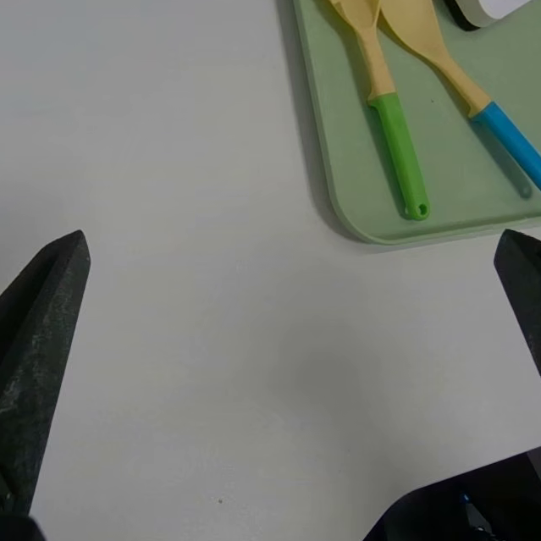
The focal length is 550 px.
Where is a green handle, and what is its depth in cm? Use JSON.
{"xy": [386, 103], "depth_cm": 32.0}
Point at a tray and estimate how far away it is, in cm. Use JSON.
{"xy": [540, 58], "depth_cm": 37.6}
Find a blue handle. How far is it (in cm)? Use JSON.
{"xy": [491, 116], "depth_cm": 34.3}
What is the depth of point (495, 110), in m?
0.343
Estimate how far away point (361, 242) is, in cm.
32.3
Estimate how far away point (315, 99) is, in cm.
31.5
